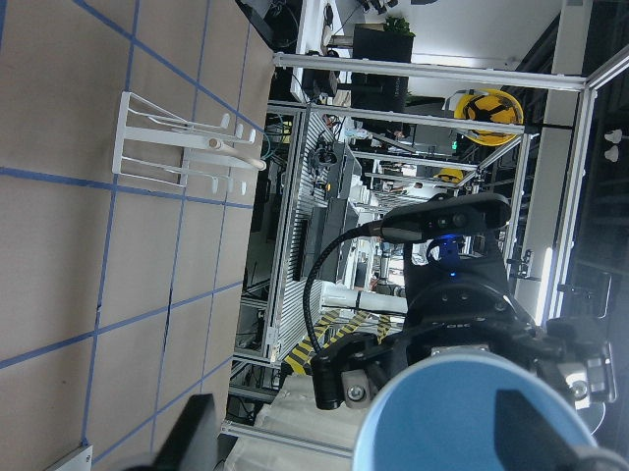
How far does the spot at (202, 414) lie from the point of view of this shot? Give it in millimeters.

131

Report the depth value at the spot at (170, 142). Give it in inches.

28.2

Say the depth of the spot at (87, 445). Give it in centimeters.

77.1

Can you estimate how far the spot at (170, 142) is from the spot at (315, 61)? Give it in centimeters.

80.2

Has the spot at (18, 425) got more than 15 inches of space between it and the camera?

Yes

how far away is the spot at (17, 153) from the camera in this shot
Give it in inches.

21.5

